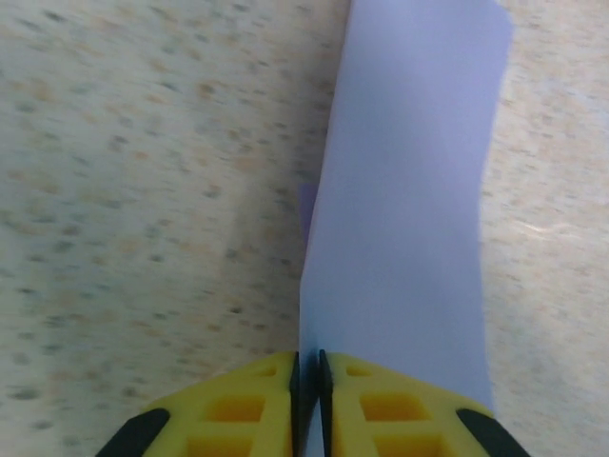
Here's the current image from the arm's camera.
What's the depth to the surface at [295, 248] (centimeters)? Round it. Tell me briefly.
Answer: The surface at [295, 248] sits 11 cm from the camera.
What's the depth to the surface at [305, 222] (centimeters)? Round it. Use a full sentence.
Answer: The distance from the camera to the surface at [305, 222] is 11 cm.
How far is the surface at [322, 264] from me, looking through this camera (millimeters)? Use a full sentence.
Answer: The surface at [322, 264] lies at roughly 117 mm from the camera.
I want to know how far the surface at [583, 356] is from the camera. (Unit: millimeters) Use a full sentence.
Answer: The surface at [583, 356] lies at roughly 239 mm from the camera.
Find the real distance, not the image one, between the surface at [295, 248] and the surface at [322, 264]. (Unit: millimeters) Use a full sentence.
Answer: The actual distance between the surface at [295, 248] and the surface at [322, 264] is close to 12 mm.
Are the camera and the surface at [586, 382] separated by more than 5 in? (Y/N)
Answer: Y
